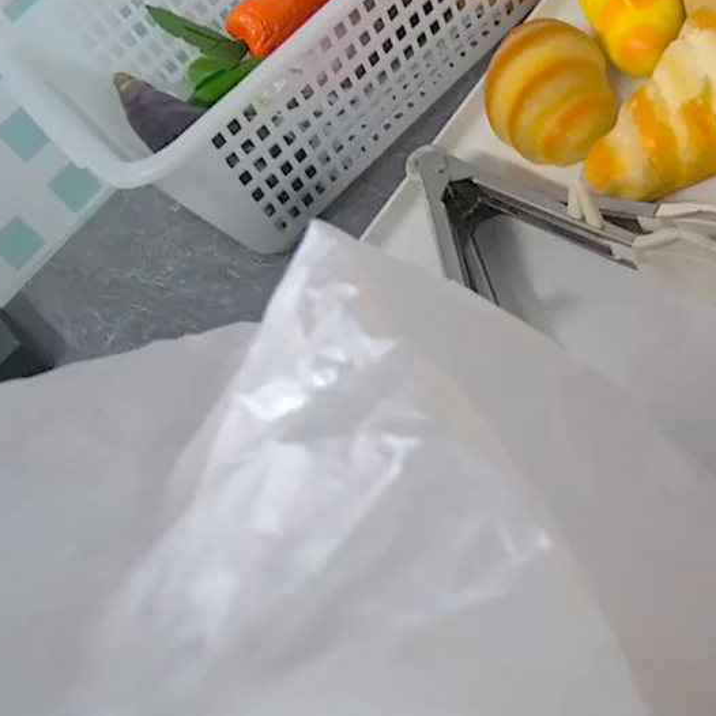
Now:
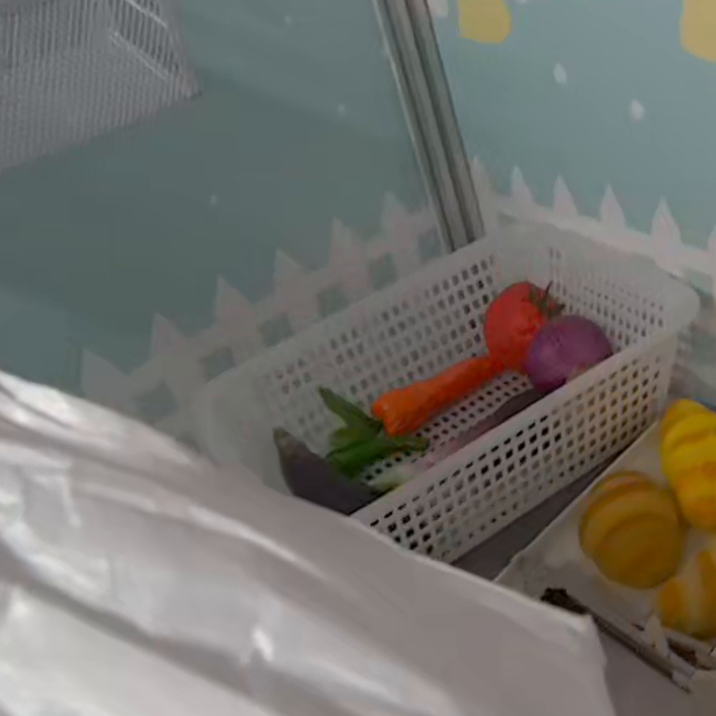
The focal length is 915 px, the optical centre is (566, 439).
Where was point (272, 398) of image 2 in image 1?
[100, 35]
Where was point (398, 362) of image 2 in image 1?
out of view
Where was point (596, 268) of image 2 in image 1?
out of view
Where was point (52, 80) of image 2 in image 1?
out of view
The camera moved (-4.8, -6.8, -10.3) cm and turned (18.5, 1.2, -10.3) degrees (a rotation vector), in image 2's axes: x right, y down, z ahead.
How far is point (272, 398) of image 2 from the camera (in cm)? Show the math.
In image 1: (100, 35)
Lens distortion: small, but non-square pixels can throw off triangulation
Depth by eye ≈ 76.6 cm
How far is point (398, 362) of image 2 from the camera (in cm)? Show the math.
In image 1: out of view, so can't triangulate
Depth by eye ≈ 81.9 cm
